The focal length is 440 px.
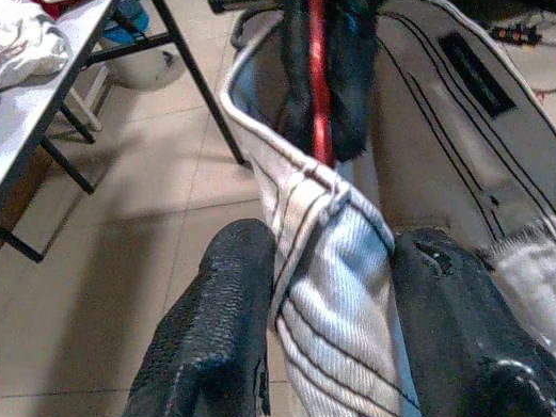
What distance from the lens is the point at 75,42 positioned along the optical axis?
0.64 metres

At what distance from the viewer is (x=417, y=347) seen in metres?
0.08

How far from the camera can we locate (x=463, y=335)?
0.204 ft

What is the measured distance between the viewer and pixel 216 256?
0.08m

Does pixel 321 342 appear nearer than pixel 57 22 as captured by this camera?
Yes

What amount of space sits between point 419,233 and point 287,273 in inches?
1.16

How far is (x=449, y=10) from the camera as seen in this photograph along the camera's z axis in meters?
0.16

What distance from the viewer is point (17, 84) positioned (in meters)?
0.60

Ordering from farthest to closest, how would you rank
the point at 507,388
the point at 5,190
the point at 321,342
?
the point at 5,190, the point at 321,342, the point at 507,388

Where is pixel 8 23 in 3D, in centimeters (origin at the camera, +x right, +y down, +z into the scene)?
(-36.7, -25.2, 59.8)

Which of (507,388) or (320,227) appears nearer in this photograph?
(507,388)

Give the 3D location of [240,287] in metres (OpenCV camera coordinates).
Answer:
(-0.006, 0.013, 0.072)

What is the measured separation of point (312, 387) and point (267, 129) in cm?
5.7

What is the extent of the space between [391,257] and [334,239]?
0.02 meters

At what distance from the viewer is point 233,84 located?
12.7cm

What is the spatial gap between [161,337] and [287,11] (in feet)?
0.33

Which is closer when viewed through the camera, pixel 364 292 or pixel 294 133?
pixel 364 292

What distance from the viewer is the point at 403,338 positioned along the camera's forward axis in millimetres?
85

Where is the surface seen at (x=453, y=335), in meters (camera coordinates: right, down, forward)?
(0.027, 0.019, 0.064)

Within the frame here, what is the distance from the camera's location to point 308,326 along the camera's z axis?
0.08m

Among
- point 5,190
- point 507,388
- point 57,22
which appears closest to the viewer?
point 507,388

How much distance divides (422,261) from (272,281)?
3.0 centimetres

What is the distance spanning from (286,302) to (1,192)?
460 millimetres
